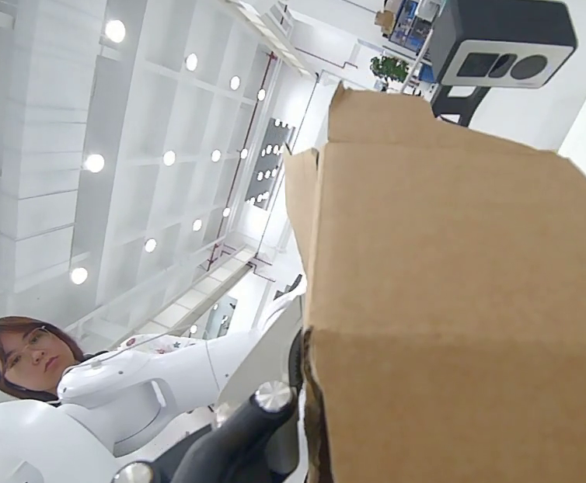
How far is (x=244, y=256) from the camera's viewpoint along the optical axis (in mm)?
7044

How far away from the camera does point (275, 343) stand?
10.3 centimetres

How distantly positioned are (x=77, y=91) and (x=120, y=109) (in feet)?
1.70

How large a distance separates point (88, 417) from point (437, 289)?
1.669ft

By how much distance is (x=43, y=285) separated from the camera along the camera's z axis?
15.644ft

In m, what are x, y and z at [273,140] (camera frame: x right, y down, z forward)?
(-0.333, -1.855, 7.124)

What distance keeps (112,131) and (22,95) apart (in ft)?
3.50

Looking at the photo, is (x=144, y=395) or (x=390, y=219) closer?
(x=390, y=219)

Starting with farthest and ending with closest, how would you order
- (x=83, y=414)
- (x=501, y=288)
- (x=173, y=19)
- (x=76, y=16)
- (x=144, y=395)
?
(x=173, y=19) → (x=76, y=16) → (x=144, y=395) → (x=83, y=414) → (x=501, y=288)

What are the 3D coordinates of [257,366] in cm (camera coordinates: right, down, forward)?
(-0.9, 3.2, 9.5)

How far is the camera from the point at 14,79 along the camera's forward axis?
3.77 meters

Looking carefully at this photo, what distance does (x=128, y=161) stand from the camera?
16.930 ft

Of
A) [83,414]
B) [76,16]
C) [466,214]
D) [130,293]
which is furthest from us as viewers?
[130,293]

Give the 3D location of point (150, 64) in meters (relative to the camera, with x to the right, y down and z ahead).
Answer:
(-1.718, -2.151, 4.869)

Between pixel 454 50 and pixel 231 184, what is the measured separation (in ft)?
24.11

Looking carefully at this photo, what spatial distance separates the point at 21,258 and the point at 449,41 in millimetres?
5292

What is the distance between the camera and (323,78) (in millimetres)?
6760

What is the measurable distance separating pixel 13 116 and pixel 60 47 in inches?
31.61

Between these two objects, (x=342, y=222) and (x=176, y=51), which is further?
(x=176, y=51)

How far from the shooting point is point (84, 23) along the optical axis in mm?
4009

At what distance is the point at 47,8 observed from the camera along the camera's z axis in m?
3.62

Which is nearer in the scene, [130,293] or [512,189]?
[512,189]

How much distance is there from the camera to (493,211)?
0.287 ft
